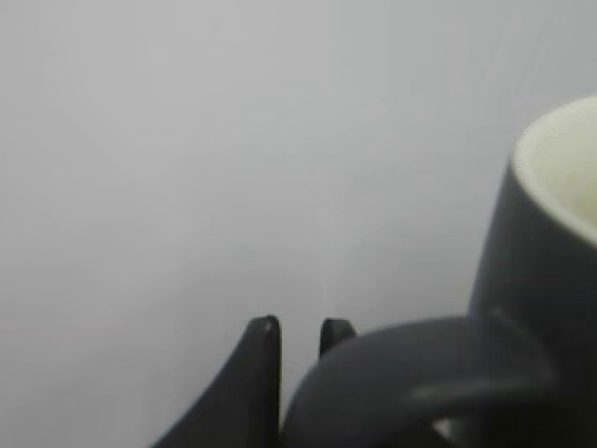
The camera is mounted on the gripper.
the spot at pixel column 389, row 212 vs the spot at pixel column 33, row 97 nearer camera ... The spot at pixel column 33, row 97.
distance camera to the spot at pixel column 121, row 385 ... 39.4 centimeters.
the spot at pixel column 216, row 306 depth estimate ... 38.8 centimeters.
distance from camera to the spot at pixel column 15, row 233 ... 34.3 centimeters.
the spot at pixel column 394, row 34 depth (from camera) ... 35.1 centimeters.
